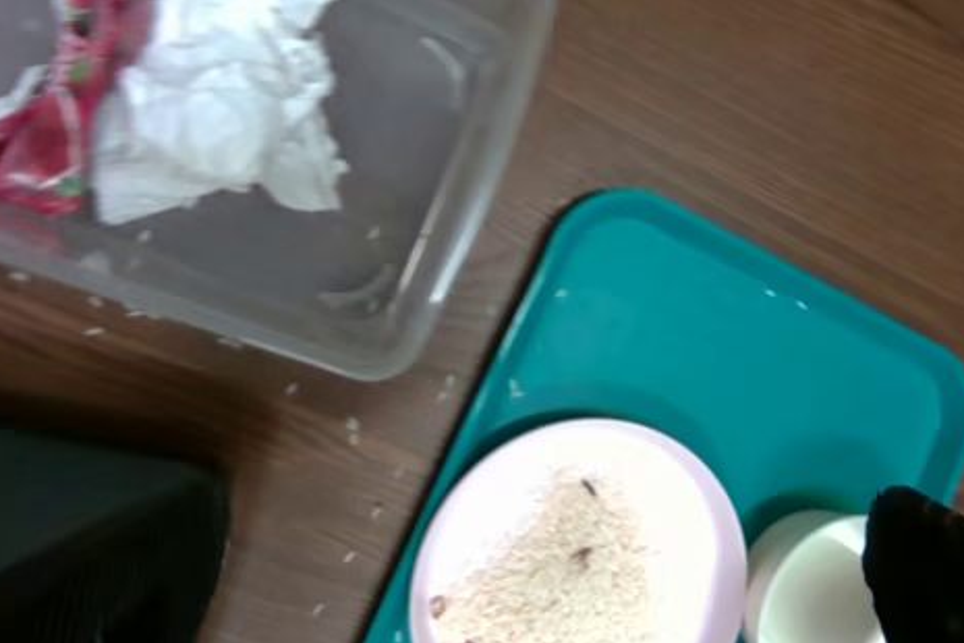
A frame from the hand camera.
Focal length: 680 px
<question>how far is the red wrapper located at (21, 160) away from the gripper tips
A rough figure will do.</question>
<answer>Around 31 cm</answer>
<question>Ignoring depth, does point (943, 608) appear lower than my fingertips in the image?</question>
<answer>Yes</answer>
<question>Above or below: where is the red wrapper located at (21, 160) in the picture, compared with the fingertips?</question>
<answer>Above</answer>
